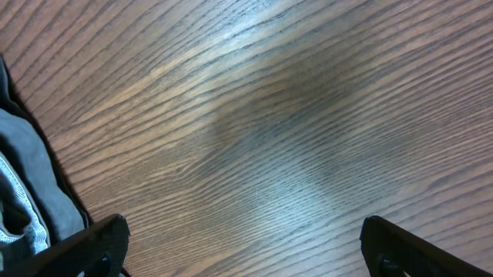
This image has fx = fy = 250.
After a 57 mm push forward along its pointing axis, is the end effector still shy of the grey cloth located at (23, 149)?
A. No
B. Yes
B.

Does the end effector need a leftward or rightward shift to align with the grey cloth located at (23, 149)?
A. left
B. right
A.

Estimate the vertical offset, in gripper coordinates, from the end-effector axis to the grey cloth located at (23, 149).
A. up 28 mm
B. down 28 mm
B.

